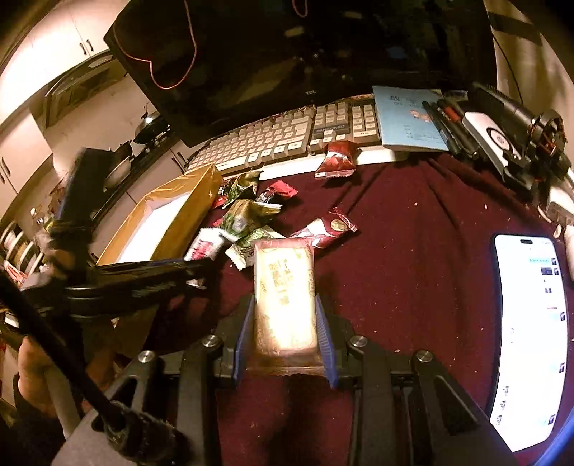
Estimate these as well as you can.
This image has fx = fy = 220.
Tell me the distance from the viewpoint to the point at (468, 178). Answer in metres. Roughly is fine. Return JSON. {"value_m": 0.16}
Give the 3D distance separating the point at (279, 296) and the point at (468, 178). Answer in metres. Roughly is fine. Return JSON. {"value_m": 0.21}
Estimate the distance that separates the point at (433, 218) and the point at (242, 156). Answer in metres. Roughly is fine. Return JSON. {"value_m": 0.30}
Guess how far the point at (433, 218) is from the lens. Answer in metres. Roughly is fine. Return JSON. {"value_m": 0.16}
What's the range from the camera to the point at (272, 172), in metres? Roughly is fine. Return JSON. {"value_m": 0.32}
